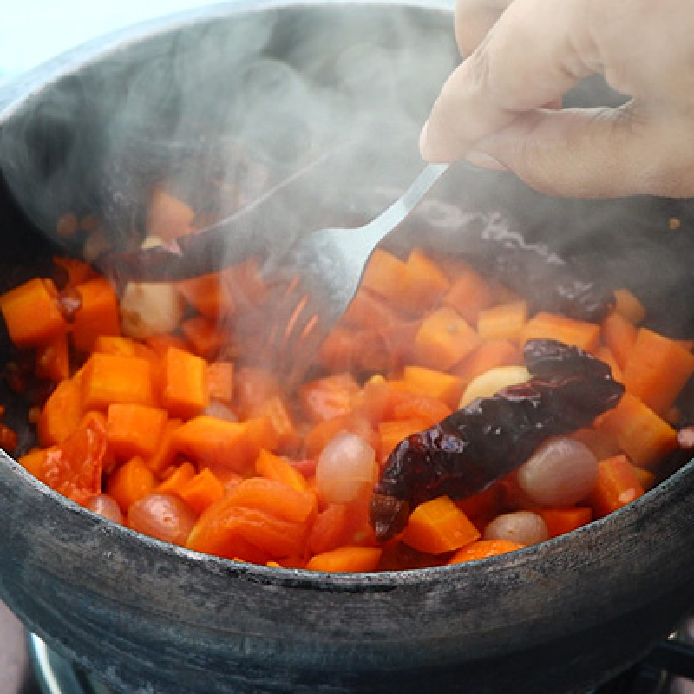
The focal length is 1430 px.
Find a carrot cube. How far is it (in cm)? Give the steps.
Position in the image: (439, 528)
Edges: (403, 531), (476, 528)
Size in the image = √((476 - 403)² + (531 - 528)²) = 73 px
Actual size ≈ 1.8 cm
Distance = focal length · actual size / size in the image = 1430 · 1.8 / 73 = 35.3 cm
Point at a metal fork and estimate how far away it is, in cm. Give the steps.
Position in the image: (330, 276)
Edges: (269, 347), (432, 163)
Size in the image = √((432 - 269)² + (347 - 163)²) = 246 px
Actual size ≈ 7.0 cm
Distance = focal length · actual size / size in the image = 1430 · 7.0 / 246 = 40.7 cm
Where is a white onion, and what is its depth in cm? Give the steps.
Position in the image: (559, 472)
Edges: (521, 486), (595, 460)
Size in the image = √((595 - 521)² + (486 - 460)²) = 78 px
Actual size ≈ 2.0 cm
Distance = focal length · actual size / size in the image = 1430 · 2.0 / 78 = 36.7 cm
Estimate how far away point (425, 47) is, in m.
0.433
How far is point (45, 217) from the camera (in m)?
0.421
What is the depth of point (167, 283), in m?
0.426
